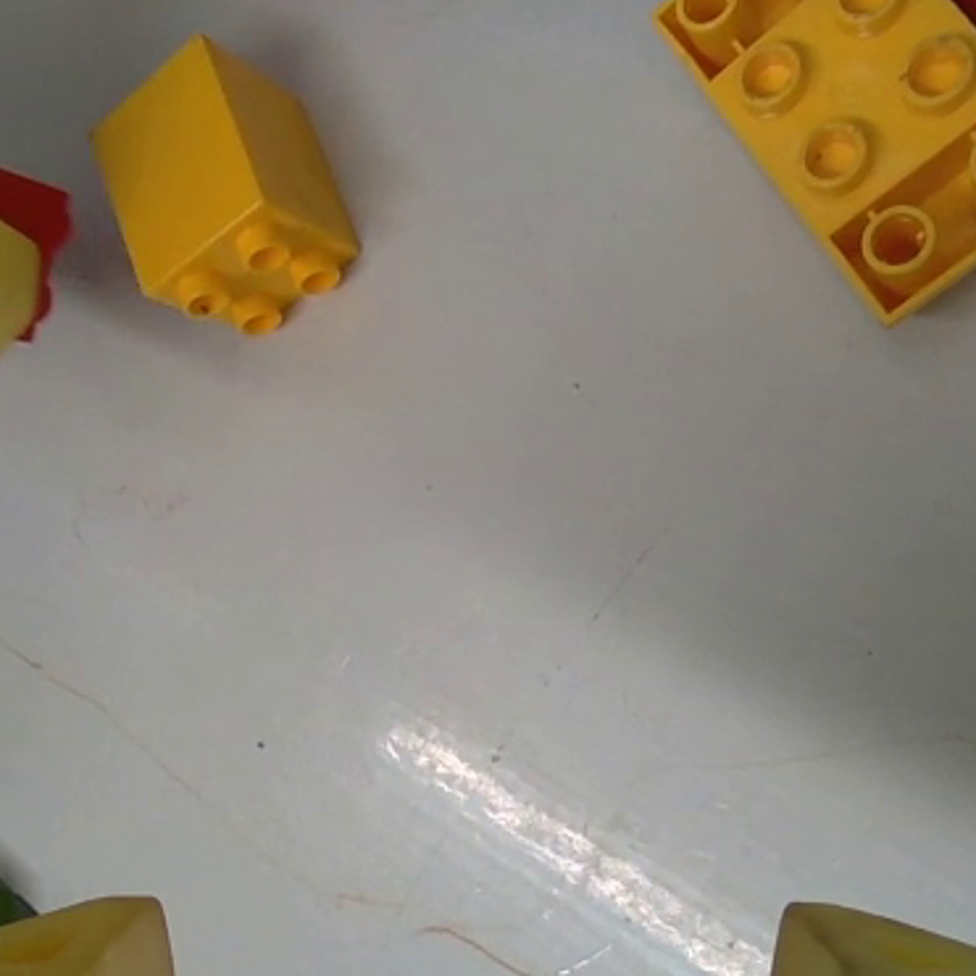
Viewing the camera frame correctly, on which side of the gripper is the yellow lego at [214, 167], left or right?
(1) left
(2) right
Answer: (1) left
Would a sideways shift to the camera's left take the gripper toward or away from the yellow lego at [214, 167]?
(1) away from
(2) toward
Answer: (2) toward
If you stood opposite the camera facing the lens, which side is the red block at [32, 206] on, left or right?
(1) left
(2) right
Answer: (2) right
